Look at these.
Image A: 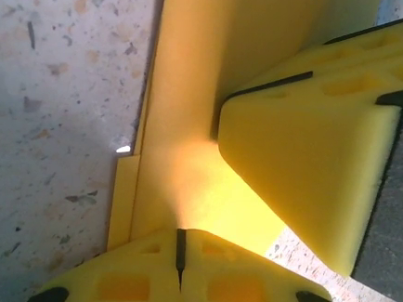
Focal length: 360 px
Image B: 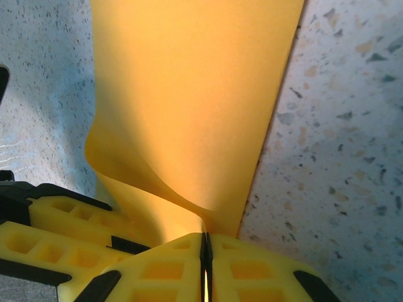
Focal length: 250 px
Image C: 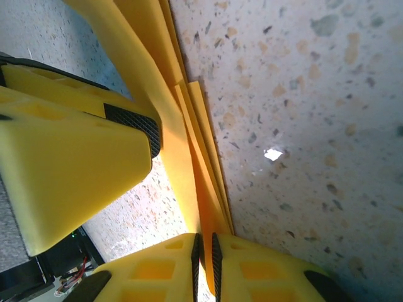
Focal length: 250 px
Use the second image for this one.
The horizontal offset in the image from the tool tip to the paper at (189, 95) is 0.2 inches to the left.
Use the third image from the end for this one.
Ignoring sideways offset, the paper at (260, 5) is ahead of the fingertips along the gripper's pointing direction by 0.9 inches.
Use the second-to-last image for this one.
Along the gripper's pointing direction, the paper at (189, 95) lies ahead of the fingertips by 0.6 inches.
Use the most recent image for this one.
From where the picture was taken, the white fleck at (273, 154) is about 2.5 inches away.
